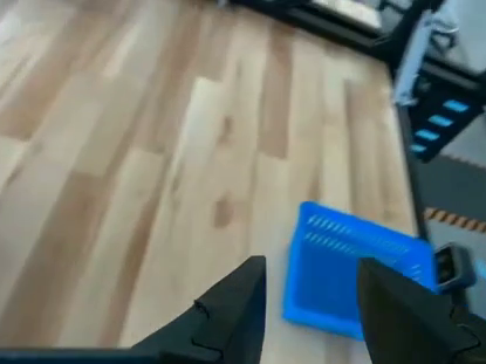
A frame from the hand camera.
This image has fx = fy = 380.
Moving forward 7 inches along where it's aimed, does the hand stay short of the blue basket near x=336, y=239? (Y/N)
Y.

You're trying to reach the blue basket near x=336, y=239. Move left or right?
Right.

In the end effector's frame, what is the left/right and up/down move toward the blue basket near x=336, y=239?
Right: 1.8 inches; down: 4.5 inches.

